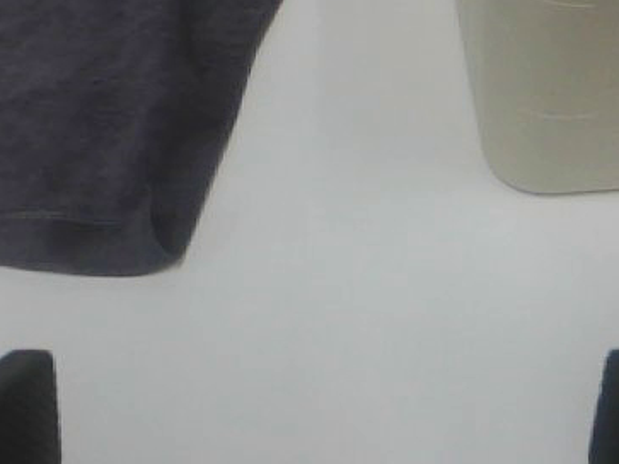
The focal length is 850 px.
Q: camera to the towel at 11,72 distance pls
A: 49.9 centimeters
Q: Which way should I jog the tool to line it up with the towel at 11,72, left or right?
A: left
